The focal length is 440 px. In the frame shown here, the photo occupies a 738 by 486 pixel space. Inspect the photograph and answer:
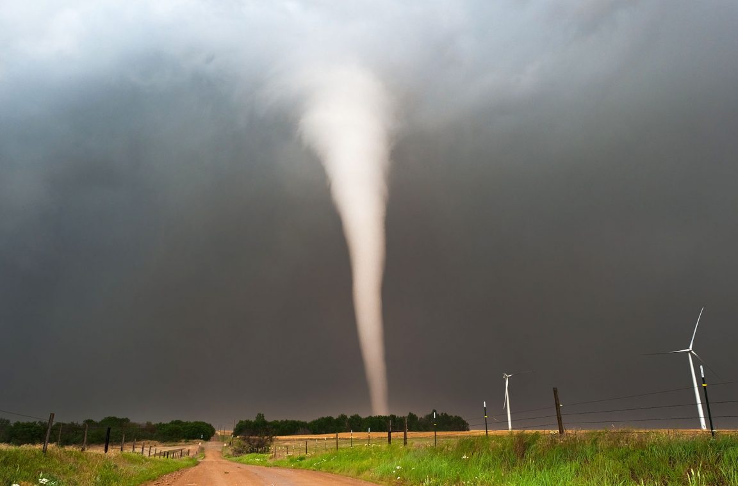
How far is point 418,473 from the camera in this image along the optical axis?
19.7 metres

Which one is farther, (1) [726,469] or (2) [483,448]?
(2) [483,448]

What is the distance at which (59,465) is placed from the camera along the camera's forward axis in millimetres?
21047

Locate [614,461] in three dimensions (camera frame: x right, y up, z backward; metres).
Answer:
(7.24, -6.47, -12.87)

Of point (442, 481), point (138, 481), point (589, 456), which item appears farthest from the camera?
point (138, 481)

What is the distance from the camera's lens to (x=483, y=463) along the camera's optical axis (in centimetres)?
1750

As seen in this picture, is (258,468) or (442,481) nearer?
(442,481)

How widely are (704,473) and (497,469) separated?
7.08 meters

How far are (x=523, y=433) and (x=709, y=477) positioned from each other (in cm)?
962

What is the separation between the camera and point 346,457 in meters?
33.9

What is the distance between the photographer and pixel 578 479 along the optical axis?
1228 cm

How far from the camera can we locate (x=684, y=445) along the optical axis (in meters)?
12.3

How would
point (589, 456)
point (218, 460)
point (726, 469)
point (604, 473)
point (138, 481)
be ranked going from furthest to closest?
point (218, 460) → point (138, 481) → point (589, 456) → point (604, 473) → point (726, 469)

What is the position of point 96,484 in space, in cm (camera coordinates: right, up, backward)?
(-1228, -1088, -1962)

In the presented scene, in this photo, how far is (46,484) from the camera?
53.5 feet

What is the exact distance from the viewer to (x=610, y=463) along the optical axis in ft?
42.0

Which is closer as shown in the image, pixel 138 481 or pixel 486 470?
pixel 486 470

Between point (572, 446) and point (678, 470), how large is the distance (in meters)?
4.96

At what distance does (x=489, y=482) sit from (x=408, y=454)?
11.0 m

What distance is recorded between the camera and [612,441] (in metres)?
14.9

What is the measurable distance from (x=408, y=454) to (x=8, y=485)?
1824 cm

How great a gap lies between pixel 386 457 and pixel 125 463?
20116mm

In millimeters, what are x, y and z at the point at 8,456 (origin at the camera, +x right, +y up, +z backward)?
(-15976, -9469, -19281)
